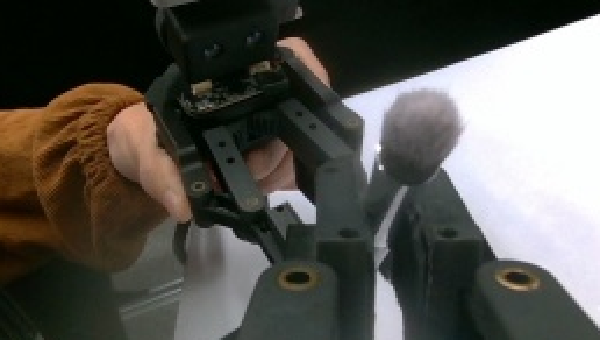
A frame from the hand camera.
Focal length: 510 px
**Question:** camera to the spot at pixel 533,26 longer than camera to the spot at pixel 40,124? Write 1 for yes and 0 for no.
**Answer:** 1

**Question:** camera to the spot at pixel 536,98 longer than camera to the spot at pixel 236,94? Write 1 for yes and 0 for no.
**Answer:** 1

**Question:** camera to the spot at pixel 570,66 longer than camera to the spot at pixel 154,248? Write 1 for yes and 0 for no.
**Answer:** 0

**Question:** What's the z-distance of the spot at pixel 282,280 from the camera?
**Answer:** About 2.8 inches.

